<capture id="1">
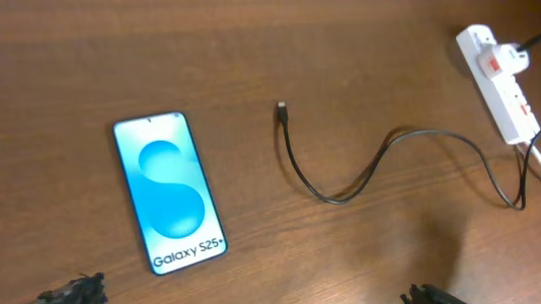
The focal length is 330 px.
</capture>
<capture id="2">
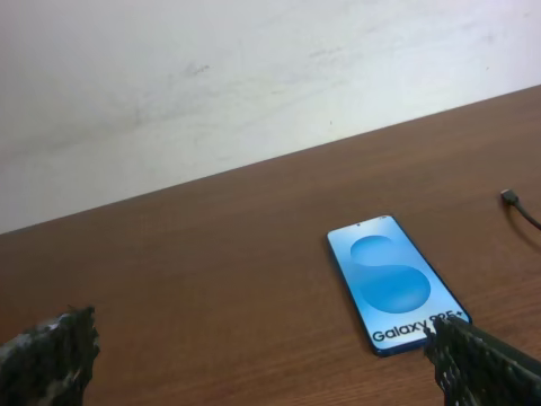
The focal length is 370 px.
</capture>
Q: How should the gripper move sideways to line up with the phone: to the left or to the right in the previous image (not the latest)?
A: left
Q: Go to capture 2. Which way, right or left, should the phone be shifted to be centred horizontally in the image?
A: left
